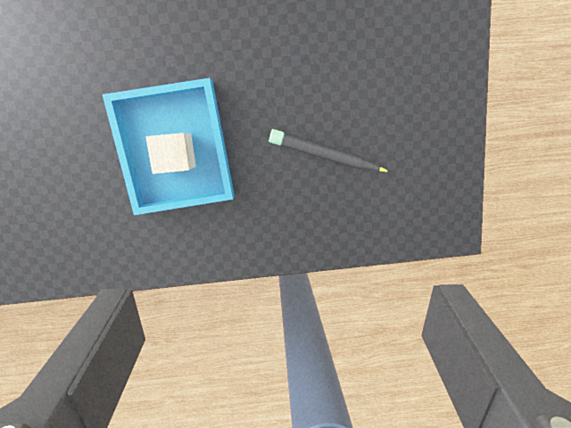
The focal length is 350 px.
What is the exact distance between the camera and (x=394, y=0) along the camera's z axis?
14.81 inches

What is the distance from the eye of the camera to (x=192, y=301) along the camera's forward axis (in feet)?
4.386

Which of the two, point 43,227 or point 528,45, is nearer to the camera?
point 43,227

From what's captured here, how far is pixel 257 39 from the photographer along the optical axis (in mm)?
378

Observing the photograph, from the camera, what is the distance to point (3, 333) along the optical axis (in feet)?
4.345

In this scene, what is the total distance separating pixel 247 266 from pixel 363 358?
3.900 feet

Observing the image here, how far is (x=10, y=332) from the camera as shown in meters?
1.324

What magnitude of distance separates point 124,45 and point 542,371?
1908 millimetres

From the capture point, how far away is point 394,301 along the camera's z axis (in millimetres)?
1384

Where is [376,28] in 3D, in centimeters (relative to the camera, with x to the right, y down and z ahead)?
(10.0, -20.4, 38.2)

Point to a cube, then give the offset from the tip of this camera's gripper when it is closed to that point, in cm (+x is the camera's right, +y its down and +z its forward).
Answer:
[171,152], offset (-11.7, -9.6, 24.4)

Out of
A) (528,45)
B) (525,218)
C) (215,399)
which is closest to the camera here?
(528,45)

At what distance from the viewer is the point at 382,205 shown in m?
0.427

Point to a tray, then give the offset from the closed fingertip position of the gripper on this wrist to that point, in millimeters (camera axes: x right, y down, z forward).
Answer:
(170, 118), offset (-127, -140, 272)

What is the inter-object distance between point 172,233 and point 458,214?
0.353 metres

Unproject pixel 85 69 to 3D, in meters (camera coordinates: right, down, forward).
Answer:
(-0.216, -0.155, 0.375)

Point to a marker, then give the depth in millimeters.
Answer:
[321, 151], 394 millimeters

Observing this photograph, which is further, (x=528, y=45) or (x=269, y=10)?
(x=528, y=45)

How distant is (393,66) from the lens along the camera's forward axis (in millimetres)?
392

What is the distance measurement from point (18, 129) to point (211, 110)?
0.218 m
